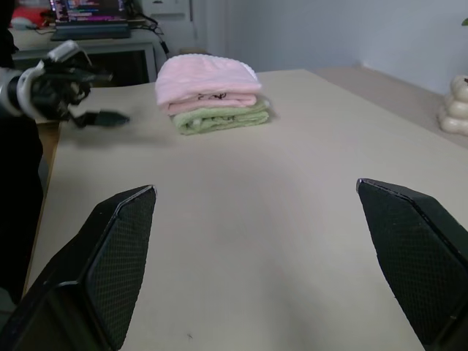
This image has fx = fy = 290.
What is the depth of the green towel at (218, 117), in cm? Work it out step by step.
Real span ~ 16.0 cm
Edge pixels: (175, 124), (266, 111)
Apparent span = sqrt((266 - 175)**2 + (124 - 111)**2) = 92 px
Distance = focal length * real span / apparent span = 290 * 16.0 / 92 = 50.4 cm
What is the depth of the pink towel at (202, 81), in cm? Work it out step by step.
Real span ~ 17.3 cm
Edge pixels: (156, 87), (256, 76)
Apparent span = sqrt((256 - 156)**2 + (87 - 76)**2) = 101 px
Distance = focal length * real span / apparent span = 290 * 17.3 / 101 = 49.7 cm
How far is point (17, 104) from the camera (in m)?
0.356
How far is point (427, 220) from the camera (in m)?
0.068
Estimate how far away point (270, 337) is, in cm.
20.3
